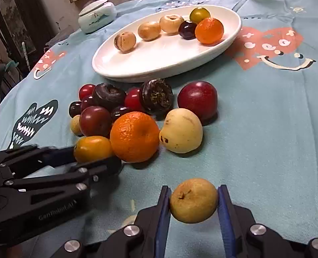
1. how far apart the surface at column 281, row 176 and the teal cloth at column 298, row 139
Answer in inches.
1.6
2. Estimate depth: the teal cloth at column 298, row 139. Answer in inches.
5.8
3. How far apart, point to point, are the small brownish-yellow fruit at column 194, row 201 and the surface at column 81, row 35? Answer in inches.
28.2
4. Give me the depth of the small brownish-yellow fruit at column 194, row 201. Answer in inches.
3.9
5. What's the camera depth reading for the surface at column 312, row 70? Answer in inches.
7.7
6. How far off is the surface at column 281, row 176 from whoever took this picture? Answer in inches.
5.3
